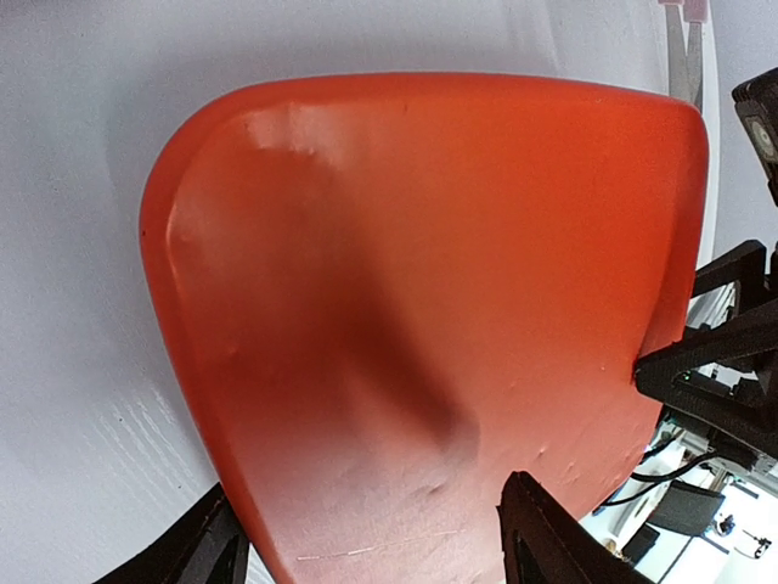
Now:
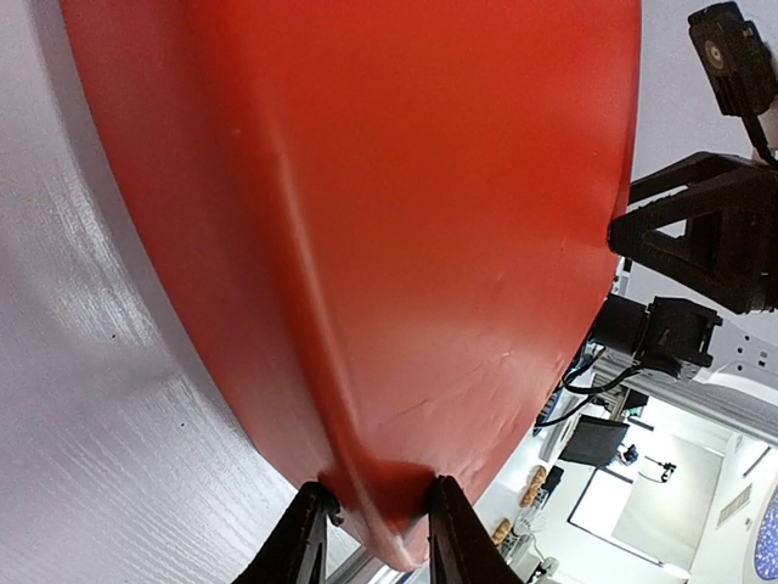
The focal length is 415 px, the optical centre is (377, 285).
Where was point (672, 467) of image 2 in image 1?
[767, 543]
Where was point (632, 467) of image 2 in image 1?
[728, 539]
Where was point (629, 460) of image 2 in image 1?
[724, 531]
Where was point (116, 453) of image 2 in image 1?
[121, 496]
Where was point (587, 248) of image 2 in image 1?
[581, 373]
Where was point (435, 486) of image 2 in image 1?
on the gripper
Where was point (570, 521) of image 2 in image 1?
out of view
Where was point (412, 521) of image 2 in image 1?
out of view
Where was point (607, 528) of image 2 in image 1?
out of view
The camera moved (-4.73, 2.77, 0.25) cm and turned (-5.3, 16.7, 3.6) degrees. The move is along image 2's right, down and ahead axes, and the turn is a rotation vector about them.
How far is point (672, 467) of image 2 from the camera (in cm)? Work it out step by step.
In image 1: (767, 543)
Lens distortion: too large to triangulate
Estimated depth ≈ 202.3 cm
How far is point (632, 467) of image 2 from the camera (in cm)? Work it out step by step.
In image 1: (728, 539)
Lens distortion: too large to triangulate
Estimated depth ≈ 232.2 cm
